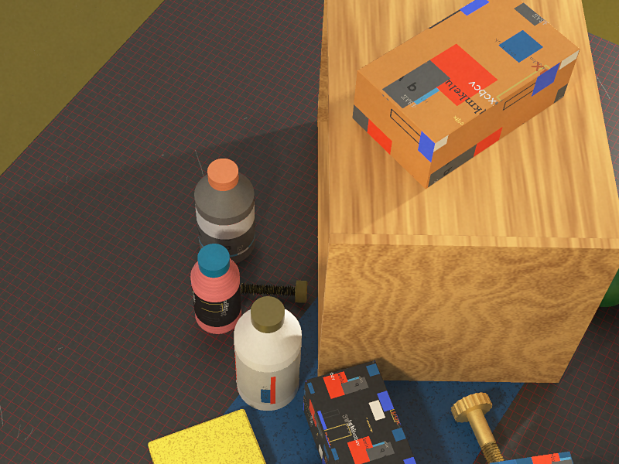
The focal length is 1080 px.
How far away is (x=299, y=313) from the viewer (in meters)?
1.110

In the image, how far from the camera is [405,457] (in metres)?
0.957

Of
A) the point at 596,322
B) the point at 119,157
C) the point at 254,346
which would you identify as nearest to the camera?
the point at 254,346

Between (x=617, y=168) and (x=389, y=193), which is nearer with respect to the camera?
(x=389, y=193)

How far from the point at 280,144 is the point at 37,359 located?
1.193 ft

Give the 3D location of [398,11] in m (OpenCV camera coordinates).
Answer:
(0.083, -0.205, 1.001)

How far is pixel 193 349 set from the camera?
42.66 inches

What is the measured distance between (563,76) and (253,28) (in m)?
0.511

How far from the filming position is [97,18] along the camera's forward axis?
95.18 inches

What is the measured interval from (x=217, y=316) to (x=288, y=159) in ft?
0.771

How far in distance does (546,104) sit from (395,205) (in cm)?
17.0

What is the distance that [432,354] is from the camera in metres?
1.023

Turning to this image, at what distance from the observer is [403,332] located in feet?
3.232

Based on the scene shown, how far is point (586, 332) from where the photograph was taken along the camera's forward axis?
3.635 ft

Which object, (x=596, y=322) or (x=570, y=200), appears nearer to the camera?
(x=570, y=200)

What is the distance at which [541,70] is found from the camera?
0.882 metres

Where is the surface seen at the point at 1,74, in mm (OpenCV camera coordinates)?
(-662, -338, 2319)
